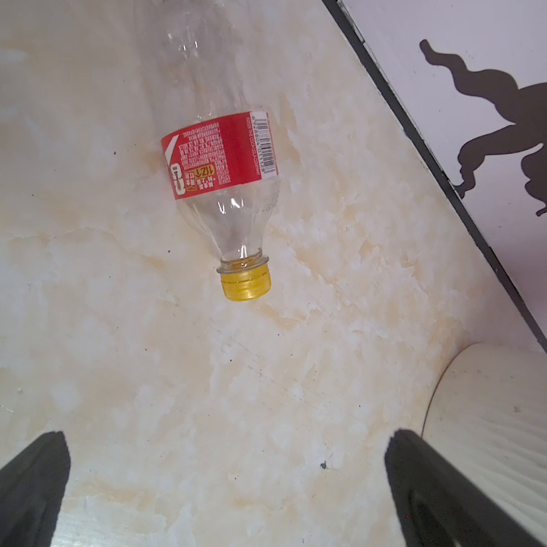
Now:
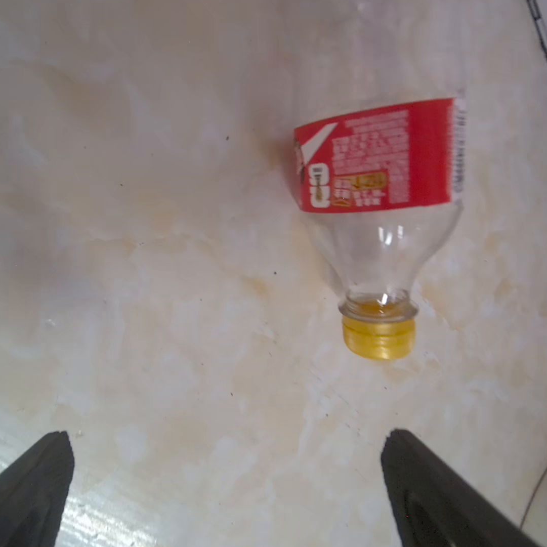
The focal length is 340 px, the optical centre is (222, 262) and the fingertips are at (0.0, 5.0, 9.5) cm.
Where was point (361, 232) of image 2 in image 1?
[210, 207]
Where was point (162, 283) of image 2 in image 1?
[75, 266]
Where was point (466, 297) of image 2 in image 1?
[336, 257]
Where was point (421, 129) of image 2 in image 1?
[229, 133]
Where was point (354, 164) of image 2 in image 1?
[193, 161]
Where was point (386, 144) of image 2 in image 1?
[209, 145]
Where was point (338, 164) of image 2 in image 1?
[184, 163]
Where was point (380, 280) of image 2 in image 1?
[238, 242]
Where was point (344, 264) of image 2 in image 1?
[210, 234]
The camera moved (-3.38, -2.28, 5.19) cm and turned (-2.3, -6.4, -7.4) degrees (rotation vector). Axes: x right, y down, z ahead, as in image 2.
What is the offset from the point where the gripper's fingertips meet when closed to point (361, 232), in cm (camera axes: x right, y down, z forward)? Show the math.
In image 1: (210, 207)
Lens distortion: small
Corrected for the turn = (210, 207) rotated by (2.3, 6.4, 7.4) degrees = (256, 194)
Shift in x = 256 - 361 = -105 px
Pixels from centre = 256 - 222 = 34 px
Depth = (focal length * move right - pixels from centre * move ahead) / shift = (340 * (-3.38) - 34 * 5.19) / (-105) = (-1149.2 - 176.46) / (-105) = -1325.66 / (-105) = 12.6 cm
Right of the camera = (x - centre x) * depth / focal length = (361 - 222) * 12.6 / 340 = 5.2 cm
Down from the camera = (y - centre y) * depth / focal length = (232 - 262) * 12.6 / 340 = -1.1 cm
From the fingertips = (right, down, depth) - fingertips = (5.2, -1.1, 12.6) - (0.0, 5.0, 9.5) = (5.2, -6.1, 3.1) cm
Is that point where the fingertips would close? no
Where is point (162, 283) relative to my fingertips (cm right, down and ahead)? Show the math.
In image 1: (75, 266)
Lens distortion: small
Corrected for the turn = (75, 266) rotated by (2.3, 6.4, 7.4) degrees = (119, 237)
Shift in y = 237 - 283 = -46 px
Pixels from centre = 237 - 262 = -25 px
Depth = (focal length * move down - pixels from centre * move ahead) / shift = (340 * (-2.28) - (-25) * 5.19) / (-46) = (-775.2 - (-129.75)) / (-46) = -645.45 / (-46) = 14.0 cm
Right of the camera = (x - centre x) * depth / focal length = (162 - 222) * 14.0 / 340 = -2.5 cm
Down from the camera = (y - centre y) * depth / focal length = (283 - 262) * 14.0 / 340 = 0.9 cm
From the fingertips = (right, down, depth) - fingertips = (-2.5, 0.9, 14.0) - (0.0, 5.0, 9.5) = (-2.5, -4.1, 4.5) cm
Is that point where the fingertips would close? no
